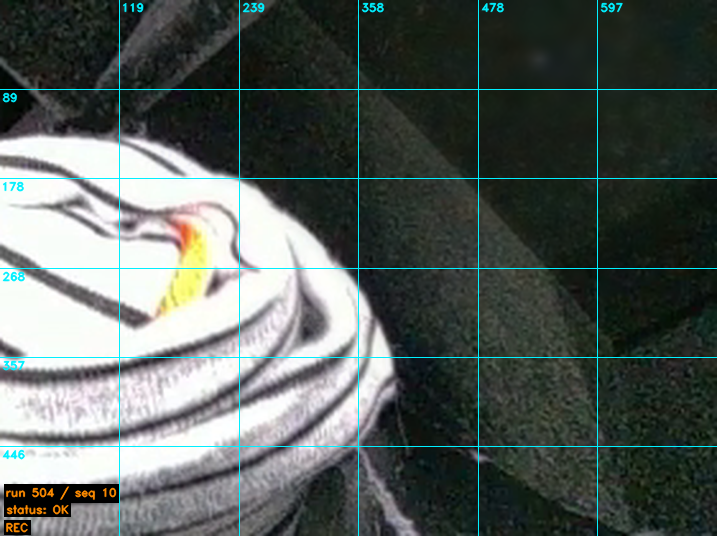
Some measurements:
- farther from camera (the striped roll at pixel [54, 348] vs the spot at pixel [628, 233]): the spot at pixel [628, 233]
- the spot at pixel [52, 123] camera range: 0.089 metres
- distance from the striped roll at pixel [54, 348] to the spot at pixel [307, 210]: 0.046 metres
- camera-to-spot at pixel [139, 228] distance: 0.072 metres
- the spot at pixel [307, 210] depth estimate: 0.108 metres
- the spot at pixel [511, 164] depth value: 0.144 metres
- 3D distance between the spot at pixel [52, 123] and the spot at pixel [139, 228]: 0.023 metres
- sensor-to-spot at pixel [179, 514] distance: 0.069 metres
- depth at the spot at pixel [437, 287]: 0.123 metres
